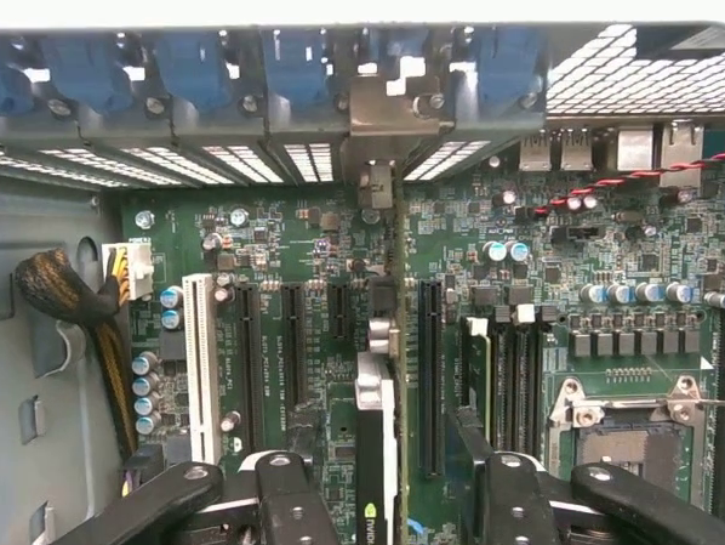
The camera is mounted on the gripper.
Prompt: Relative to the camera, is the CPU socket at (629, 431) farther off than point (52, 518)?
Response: yes

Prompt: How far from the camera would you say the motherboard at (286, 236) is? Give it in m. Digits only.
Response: 0.214

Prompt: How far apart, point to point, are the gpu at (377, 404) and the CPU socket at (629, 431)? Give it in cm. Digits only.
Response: 14.9

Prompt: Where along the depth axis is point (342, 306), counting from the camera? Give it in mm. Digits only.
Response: 213

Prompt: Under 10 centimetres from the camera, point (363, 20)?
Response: yes

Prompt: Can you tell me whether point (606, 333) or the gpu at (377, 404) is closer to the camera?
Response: gpu at (377, 404)

